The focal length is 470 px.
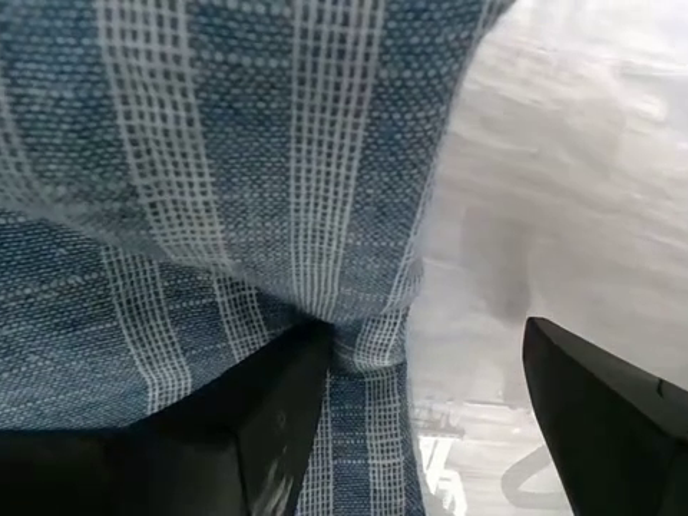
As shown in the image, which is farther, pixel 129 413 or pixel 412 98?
pixel 129 413

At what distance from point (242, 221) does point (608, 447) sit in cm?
7.1

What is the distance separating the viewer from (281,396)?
0.242 feet

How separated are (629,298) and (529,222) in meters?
0.035

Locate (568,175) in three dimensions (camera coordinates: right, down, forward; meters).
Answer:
(0.047, -0.017, 0.095)

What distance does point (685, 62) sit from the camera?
0.085 meters

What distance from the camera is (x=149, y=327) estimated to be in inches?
4.09

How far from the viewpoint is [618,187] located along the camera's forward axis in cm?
9.6

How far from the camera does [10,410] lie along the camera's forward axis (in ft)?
0.355

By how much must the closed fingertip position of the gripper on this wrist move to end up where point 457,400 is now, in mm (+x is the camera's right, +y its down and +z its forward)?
(11, 19, 14)

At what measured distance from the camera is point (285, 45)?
6.9cm

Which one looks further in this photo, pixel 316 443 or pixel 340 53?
pixel 316 443

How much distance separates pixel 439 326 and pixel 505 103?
0.052m

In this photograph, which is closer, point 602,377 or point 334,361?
point 602,377

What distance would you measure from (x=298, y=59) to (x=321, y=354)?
2.21 inches

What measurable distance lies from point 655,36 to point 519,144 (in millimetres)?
31

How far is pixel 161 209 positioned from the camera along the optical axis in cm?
8.3

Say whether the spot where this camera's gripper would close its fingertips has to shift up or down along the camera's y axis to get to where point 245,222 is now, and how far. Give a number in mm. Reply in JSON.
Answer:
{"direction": "up", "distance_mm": 25}

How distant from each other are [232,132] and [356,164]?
2.0 cm

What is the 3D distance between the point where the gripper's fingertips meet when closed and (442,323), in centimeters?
0.6

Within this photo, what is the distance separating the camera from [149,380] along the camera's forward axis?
10.8 cm

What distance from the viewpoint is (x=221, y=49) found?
2.73 inches

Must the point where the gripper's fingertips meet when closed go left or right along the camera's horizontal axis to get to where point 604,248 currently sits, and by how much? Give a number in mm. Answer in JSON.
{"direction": "right", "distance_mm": 40}

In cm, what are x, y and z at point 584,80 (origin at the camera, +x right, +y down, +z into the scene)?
(4.7, -3.4, 8.7)

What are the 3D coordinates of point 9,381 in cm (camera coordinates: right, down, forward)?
(-7.1, 2.7, 10.4)
